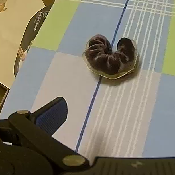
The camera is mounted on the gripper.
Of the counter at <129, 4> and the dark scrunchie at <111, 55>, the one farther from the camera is the counter.
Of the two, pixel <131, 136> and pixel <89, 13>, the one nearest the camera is pixel <131, 136>.
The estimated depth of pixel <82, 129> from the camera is 25.1 cm.
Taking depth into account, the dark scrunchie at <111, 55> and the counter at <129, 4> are 12.2 cm apart.
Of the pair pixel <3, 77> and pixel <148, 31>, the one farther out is pixel <3, 77>.
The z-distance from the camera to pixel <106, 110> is 25.2 cm.
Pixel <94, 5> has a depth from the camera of 32.1 cm.
